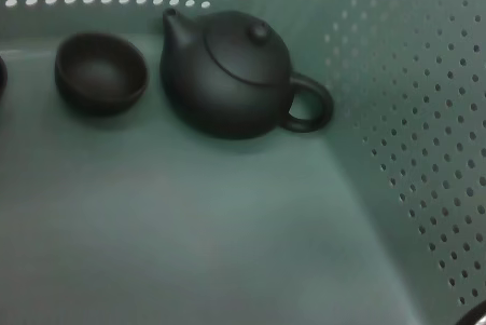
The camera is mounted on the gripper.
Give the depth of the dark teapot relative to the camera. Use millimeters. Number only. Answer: 348
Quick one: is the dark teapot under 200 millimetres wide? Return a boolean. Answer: true
